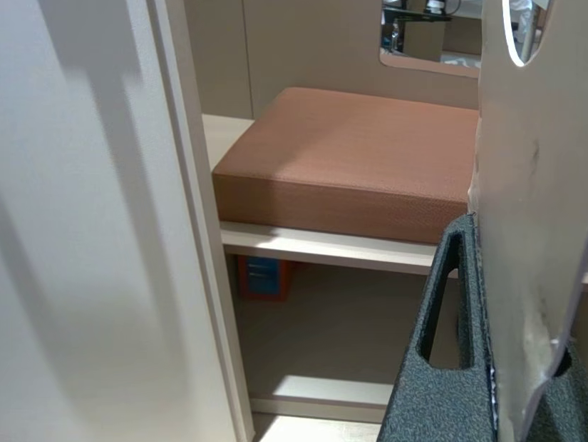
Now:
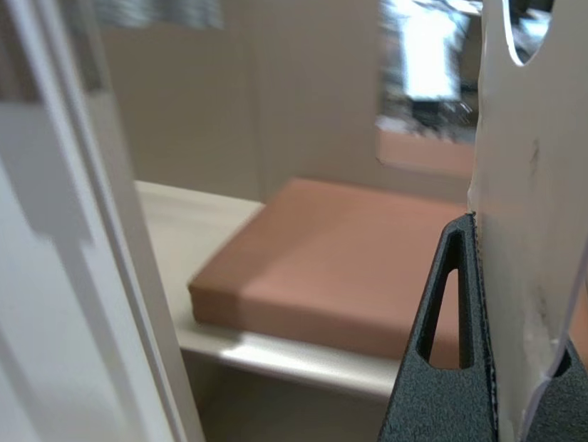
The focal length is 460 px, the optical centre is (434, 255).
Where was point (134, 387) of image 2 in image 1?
[173, 277]
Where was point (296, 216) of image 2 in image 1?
[307, 115]
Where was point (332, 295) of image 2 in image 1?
[374, 176]
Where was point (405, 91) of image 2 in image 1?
out of view
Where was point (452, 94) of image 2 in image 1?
out of view
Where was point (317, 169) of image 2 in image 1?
[315, 77]
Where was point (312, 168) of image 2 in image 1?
[310, 75]
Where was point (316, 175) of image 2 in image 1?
[315, 83]
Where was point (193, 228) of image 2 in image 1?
hidden
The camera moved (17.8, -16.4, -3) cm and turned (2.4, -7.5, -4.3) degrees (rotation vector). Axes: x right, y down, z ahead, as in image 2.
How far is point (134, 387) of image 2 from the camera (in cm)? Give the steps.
In image 1: (173, 277)
Lens distortion: small
With the camera's turn undone = (173, 277) rotated by (-2.4, 7.5, 4.3) degrees = (246, 278)
Parallax in x = 246 - 134 = 112 px
Pixels from centre = 246 - 434 = -188 px
Depth = (focal length * move right - pixels from centre * move ahead) / parallax = (460 * 17.8 - (-188) * (-3)) / 112 = (8188 - 564) / 112 = 7624 / 112 = 68.1 cm
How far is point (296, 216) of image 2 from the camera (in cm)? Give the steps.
In image 1: (307, 115)
Lens distortion: small
With the camera's turn undone = (307, 115) rotated by (-2.4, 7.5, 4.3) degrees = (381, 132)
Parallax in x = 381 - 296 = 85 px
Pixels from centre = 381 - 434 = -53 px
Depth = (focal length * move right - pixels from centre * move ahead) / parallax = (460 * 17.8 - (-53) * (-3)) / 85 = (8188 - 159) / 85 = 8029 / 85 = 94.5 cm
